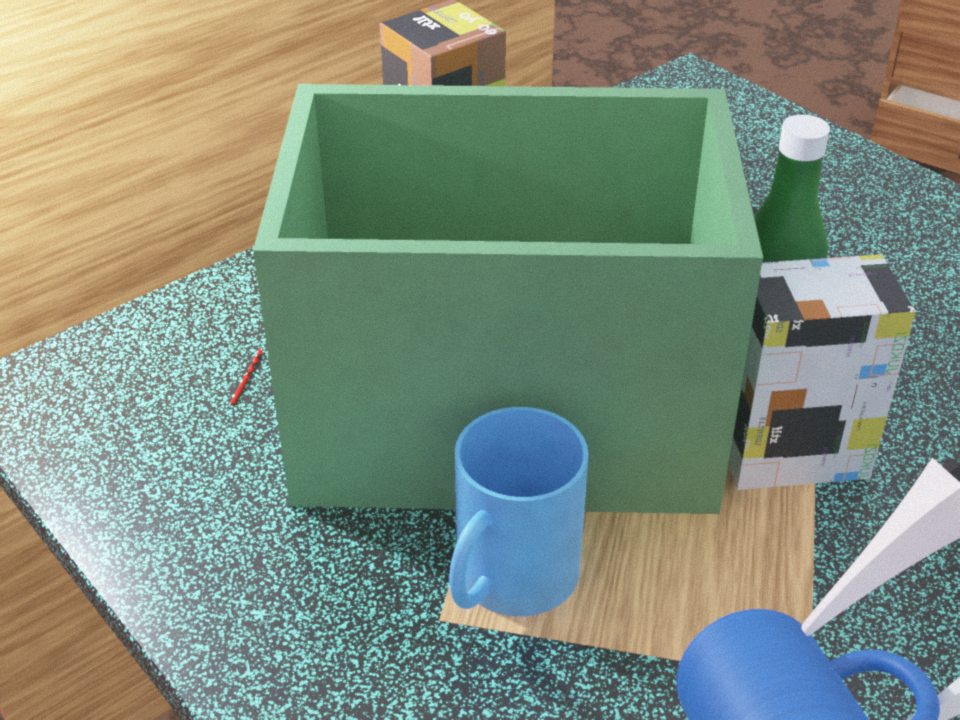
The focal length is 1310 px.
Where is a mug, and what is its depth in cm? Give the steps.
Location: (518, 531)
Edges: (514, 615), (523, 407)
Apparent span = sqrt((523 - 514)^2 + (615 - 407)^2) = 208 px
Actual span ≈ 13.3 cm
Depth = focal length * actual span / apparent span = 1310 * 13.3 / 208 = 83.8 cm
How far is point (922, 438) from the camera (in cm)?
97.0
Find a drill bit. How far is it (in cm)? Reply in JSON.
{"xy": [245, 379], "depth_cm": 101.7}
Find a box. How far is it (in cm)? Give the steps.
Location: (819, 371)
Edges: (805, 483), (843, 257)
Apparent span = sqrt((843 - 805)^2 + (483 - 257)^2) = 229 px
Actual span ≈ 16.5 cm
Depth = focal length * actual span / apparent span = 1310 * 16.5 / 229 = 94.4 cm
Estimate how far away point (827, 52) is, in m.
3.228
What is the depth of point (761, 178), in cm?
123.7
